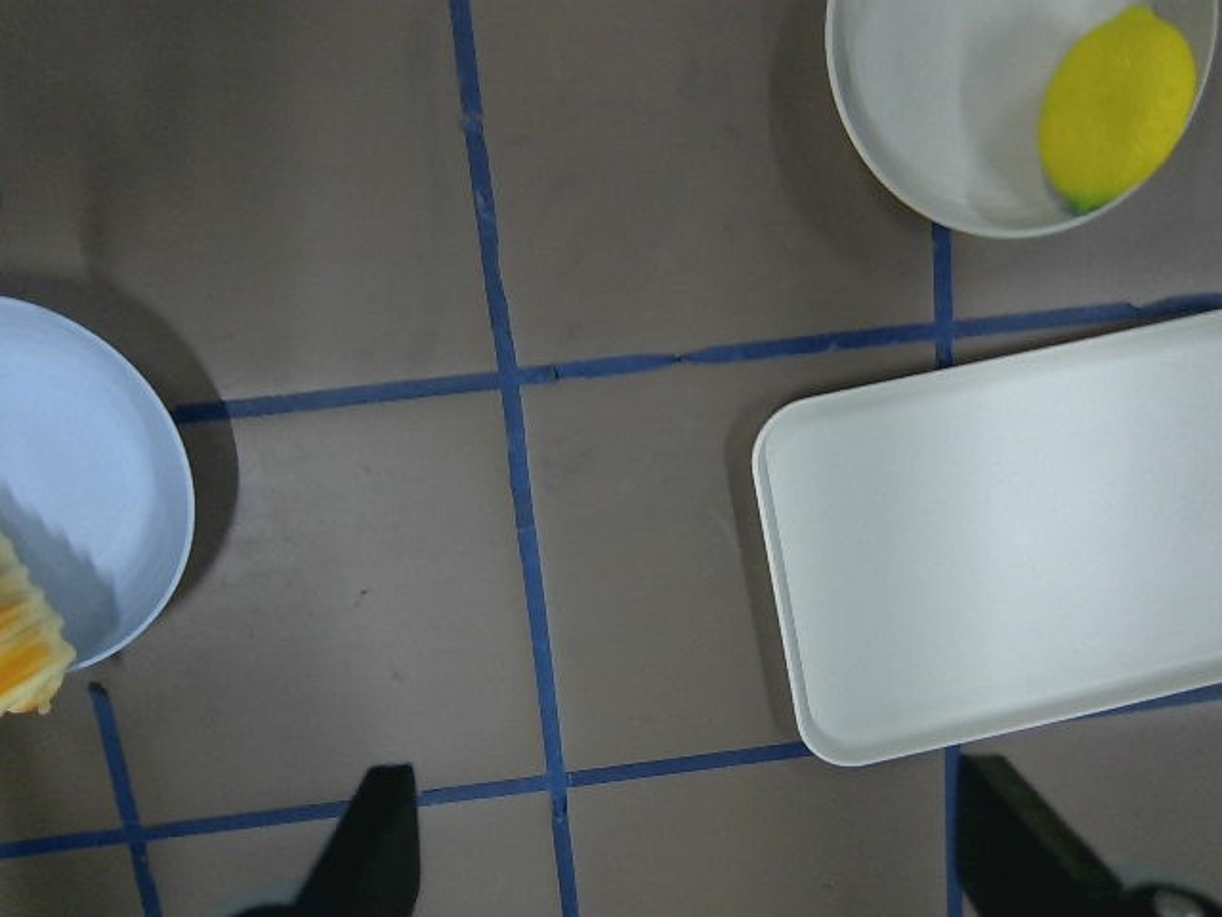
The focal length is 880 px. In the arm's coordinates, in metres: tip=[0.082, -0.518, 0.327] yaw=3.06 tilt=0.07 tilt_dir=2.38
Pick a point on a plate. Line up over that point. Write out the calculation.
Plate: pixel (96, 472)
Spot straight below the gripper: (607, 483)
Offset right in the image ≈ -0.270 m
Offset up in the image ≈ 0.015 m
Image right, in the arm's axes = (cos(yaw), sin(yaw)) = (cos(3.06), sin(3.06)) = (-0.997, 0.082)
Image up, in the arm's axes = (-sin(yaw), cos(yaw)) = (-0.082, -0.997)
Move = offset right × image right + offset up × image up = -0.270 × (-0.997, 0.082) + 0.015 × (-0.082, -0.997) = (0.268, -0.037) m
Target = tip + move = (0.082, -0.518) + (0.268, -0.037) = (0.350, -0.555) m
Distance to move = √(0.268² + (-0.037)²) = 0.271 m
Lined up before the move (within 0.02 m)? 0.271 ≥ 0.02, so no
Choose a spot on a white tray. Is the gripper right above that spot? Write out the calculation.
White tray: pixel (995, 533)
Spot straight below the gripper: (607, 483)
Offset right in the image ≈ 0.223 m
Offset up in the image ≈ -0.036 m
Image right, in the arm's axes = (cos(yaw), sin(yaw)) = (cos(3.06), sin(3.06)) = (-0.997, 0.082)
Image up, in the arm's axes = (-sin(yaw), cos(yaw)) = (-0.082, -0.997)
Move = offset right × image right + offset up × image up = 0.223 × (-0.997, 0.082) + (-0.036) × (-0.082, -0.997) = (-0.219, 0.054) m
Target = tip + move = (0.082, -0.518) + (-0.219, 0.054) = (-0.137, -0.464) m
Distance to move = √((-0.219)² + 0.054²) = 0.226 m
Lined up (within 0.02 m)? 0.226 ≥ 0.02, so no
